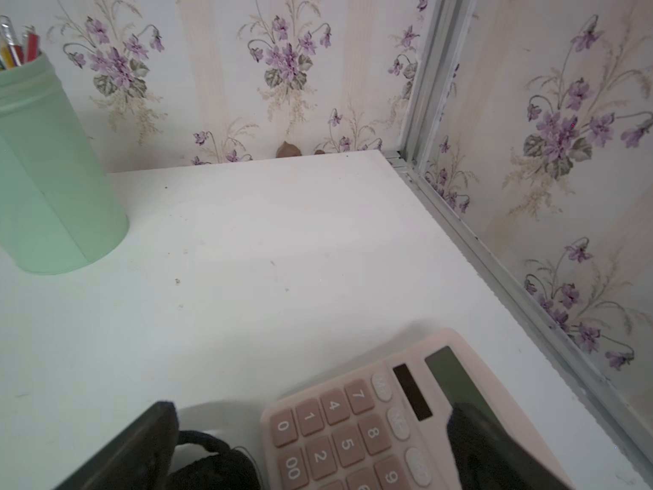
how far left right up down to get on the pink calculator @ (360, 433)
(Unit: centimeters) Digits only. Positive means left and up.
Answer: [-3.2, -8.1]
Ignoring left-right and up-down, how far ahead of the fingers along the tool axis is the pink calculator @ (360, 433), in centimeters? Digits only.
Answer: 4.8
